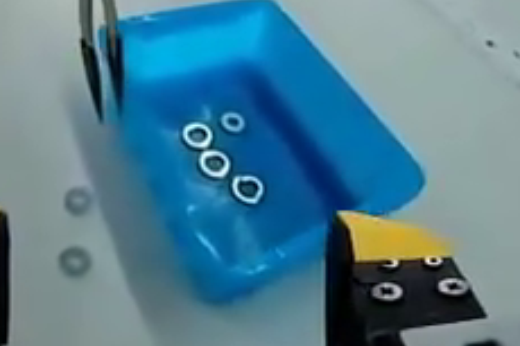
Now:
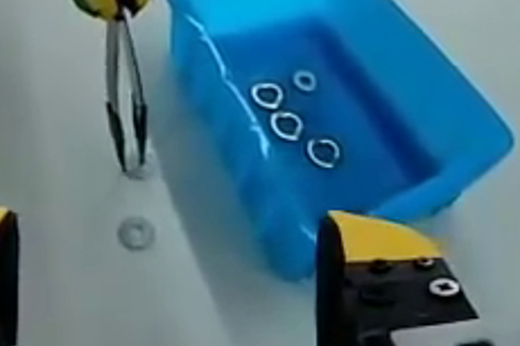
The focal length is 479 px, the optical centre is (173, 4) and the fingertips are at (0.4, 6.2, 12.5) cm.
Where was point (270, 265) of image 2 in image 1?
[196, 293]
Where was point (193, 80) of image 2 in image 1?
[127, 123]
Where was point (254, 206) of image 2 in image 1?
[181, 239]
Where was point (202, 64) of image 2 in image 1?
[137, 108]
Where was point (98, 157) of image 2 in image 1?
[43, 187]
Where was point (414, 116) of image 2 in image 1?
[335, 154]
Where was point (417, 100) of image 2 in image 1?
[337, 140]
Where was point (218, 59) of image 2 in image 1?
[152, 103]
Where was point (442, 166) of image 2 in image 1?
[359, 201]
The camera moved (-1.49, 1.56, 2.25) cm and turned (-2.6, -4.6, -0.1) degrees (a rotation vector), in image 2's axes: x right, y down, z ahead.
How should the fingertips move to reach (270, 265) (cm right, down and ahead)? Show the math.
In image 1: (196, 293)
Lens distortion: too large to triangulate
Depth by eye ≈ 18.2 cm
Right of the camera ≈ 4.2 cm
Down from the camera ≈ 11.3 cm
From the fingertips = (right, down, depth) - fingertips = (4.2, 11.3, 18.2) - (0.4, 6.2, 12.5) = (3.8, 5.1, 5.7) cm
Between the fingers? no
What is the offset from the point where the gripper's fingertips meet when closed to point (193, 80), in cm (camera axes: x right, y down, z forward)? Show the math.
In image 1: (127, 123)
Lens distortion: too large to triangulate
Depth by eye ≈ 24.6 cm
Right of the camera = (x - centre x) · depth / focal length = (193 - 173) · 24.6 / 479 = 1.0 cm
Down from the camera = (y - centre y) · depth / focal length = (80 - 4) · 24.6 / 479 = 3.9 cm
From the fingertips = (right, down, depth) - fingertips = (1.0, 3.9, 24.6) - (0.4, 6.2, 12.5) = (0.6, -2.3, 12.1) cm
Between the fingers? no
